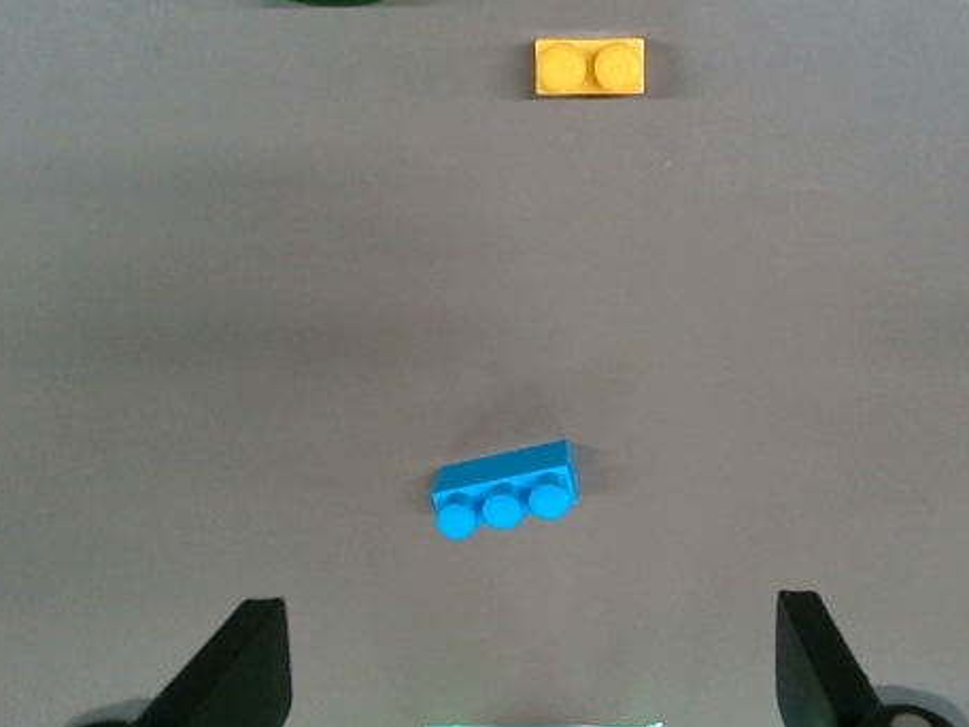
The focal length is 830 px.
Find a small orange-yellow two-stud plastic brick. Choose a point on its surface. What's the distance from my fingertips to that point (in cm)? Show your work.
Where the fingertips would meet: pixel (537, 609), depth ~ 16.4 cm
Small orange-yellow two-stud plastic brick: pixel (570, 64), depth ~ 46.3 cm
Forward = object depth - fingertip depth = 46.3 - 16.4 = 29.9 cm
Right of the fingertips ~ 0.0 cm
Down from the fingertips ~ -19.3 cm
Total distance = sqrt(forward**2 + right**2 + down**2) = sqrt(29.9**2 + 0.0**2 + (-19.3)**2) = 35.6 cm
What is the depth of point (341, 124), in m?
0.515
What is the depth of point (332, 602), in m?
0.628
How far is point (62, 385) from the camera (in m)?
0.565
